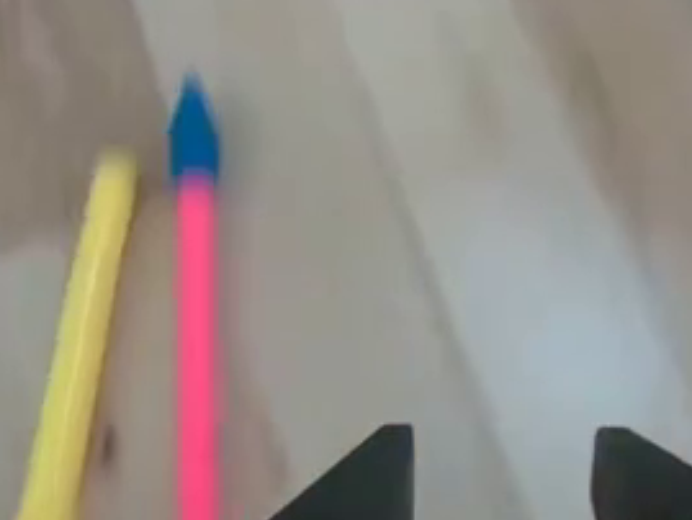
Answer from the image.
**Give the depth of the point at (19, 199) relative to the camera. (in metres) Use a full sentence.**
The distance between the lens and the point at (19, 199) is 0.197 meters.

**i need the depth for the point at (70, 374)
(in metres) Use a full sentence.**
The point at (70, 374) has a depth from the camera of 0.181 meters.

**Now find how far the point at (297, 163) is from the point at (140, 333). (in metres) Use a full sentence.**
The estimated distance from the point at (297, 163) to the point at (140, 333) is 0.052 meters.

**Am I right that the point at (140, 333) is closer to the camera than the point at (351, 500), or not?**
no

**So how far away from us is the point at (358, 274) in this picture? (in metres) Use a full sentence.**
The camera sees the point at (358, 274) at a depth of 0.189 meters.

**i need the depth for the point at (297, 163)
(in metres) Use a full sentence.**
The depth at the point at (297, 163) is 0.197 meters.

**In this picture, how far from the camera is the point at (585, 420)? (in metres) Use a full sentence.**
From the lens, the point at (585, 420) is about 0.177 meters away.

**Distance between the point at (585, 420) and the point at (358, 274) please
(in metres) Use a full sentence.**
The estimated distance from the point at (358, 274) to the point at (585, 420) is 0.059 meters.

